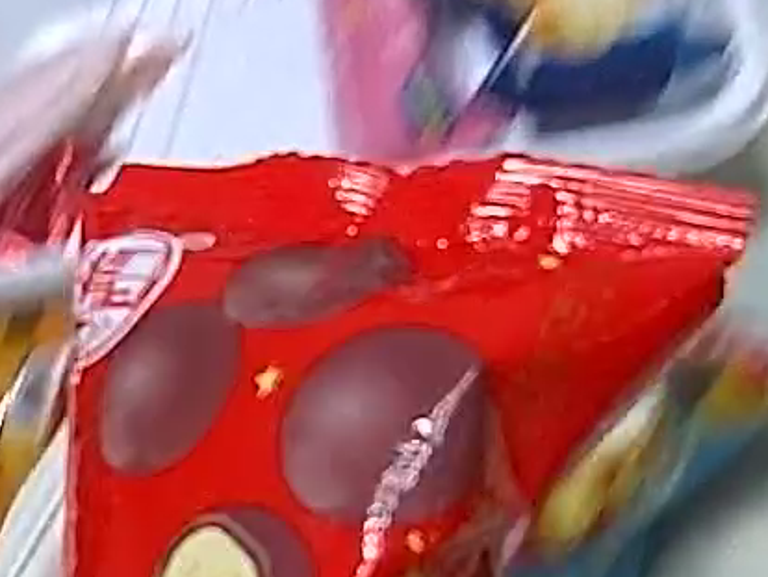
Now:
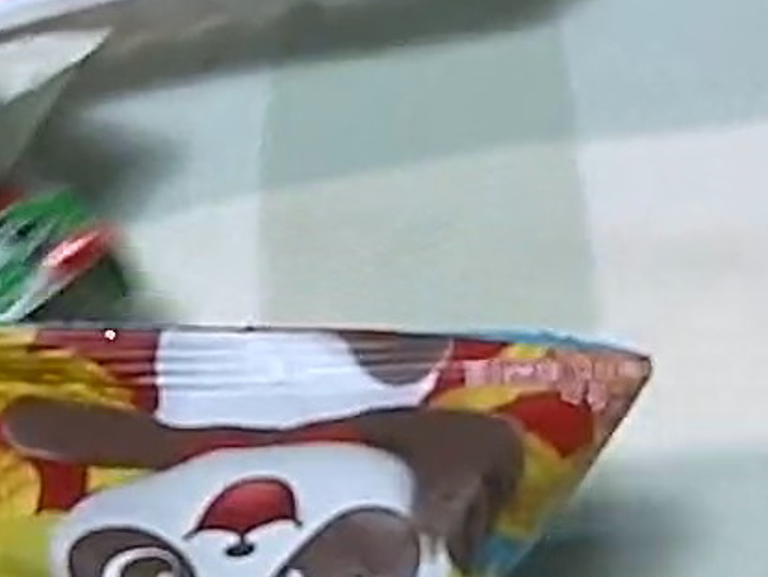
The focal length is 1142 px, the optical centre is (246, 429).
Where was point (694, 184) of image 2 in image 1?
out of view
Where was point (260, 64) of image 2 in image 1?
hidden
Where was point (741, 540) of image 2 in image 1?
out of view
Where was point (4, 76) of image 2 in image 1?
hidden
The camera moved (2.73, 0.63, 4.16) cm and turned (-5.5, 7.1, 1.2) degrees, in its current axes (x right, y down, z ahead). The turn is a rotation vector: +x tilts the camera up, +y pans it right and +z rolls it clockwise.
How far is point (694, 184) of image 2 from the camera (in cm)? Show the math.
Same point in image 1: out of view, so can't triangulate
Depth by eye ≈ 16.4 cm
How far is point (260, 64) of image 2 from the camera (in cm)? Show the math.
Same point in image 1: hidden, so can't triangulate
Depth by eye ≈ 20.7 cm
